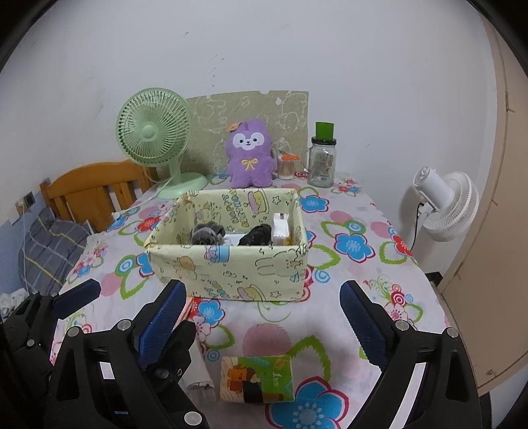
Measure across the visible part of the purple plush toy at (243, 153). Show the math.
Physical size ≈ 12.6 cm
Endpoints: (227, 155), (270, 152)
Apparent size = √((270 - 227)² + (155 - 152)²) = 43 px
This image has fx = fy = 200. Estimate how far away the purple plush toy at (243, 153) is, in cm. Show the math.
Distance = focal length · physical size / apparent size = 200 · 12.6 / 43 = 58.6 cm
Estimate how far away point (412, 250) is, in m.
0.888
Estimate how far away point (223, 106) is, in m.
0.570
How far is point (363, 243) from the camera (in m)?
0.358
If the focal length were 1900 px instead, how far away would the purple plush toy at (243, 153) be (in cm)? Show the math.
Distance = focal length · physical size / apparent size = 1900 · 12.6 / 43 = 556.7 cm
